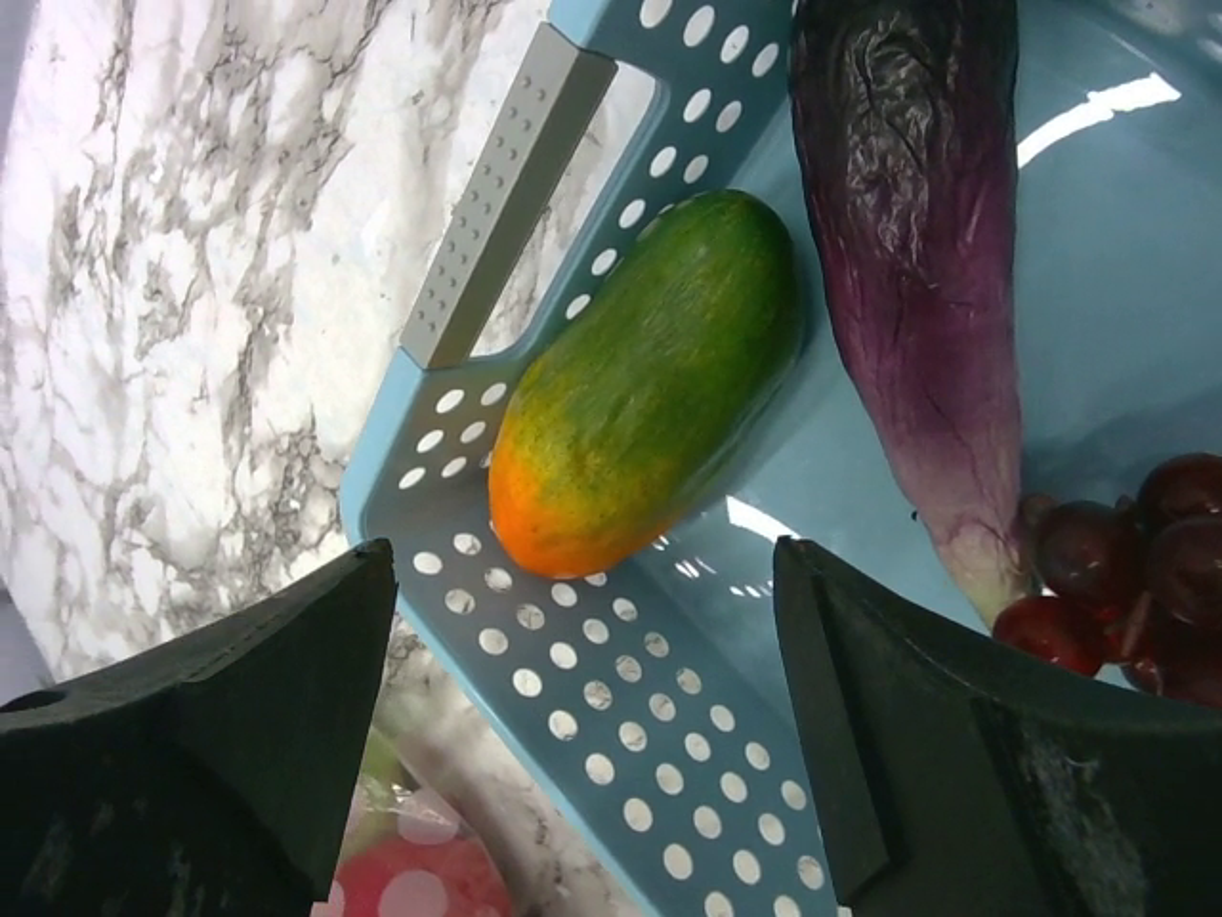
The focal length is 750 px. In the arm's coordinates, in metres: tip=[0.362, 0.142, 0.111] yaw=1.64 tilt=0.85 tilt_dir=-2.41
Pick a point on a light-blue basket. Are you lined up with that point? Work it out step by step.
Light-blue basket: pixel (634, 682)
Spot straight below the gripper: (776, 467)
Error right in the picture ≈ -0.025 m
Error up in the picture ≈ -0.059 m
Picture right, in the arm's axes = (cos(yaw), sin(yaw)) = (cos(1.64), sin(1.64)) = (-0.069, 0.998)
Picture up, in the arm's axes = (-sin(yaw), cos(yaw)) = (-0.998, -0.069)
Move = error right × picture right + error up × picture up = -0.025 × (-0.069, 0.998) + (-0.059) × (-0.998, -0.069) = (0.061, -0.021) m
Target = tip + move = (0.362, 0.142) + (0.061, -0.021) = (0.423, 0.121) m
Length of the move = √(0.061² + (-0.021)²) = 0.065 m
Lined up (within 0.02 m)? 0.065 ≥ 0.02, so no
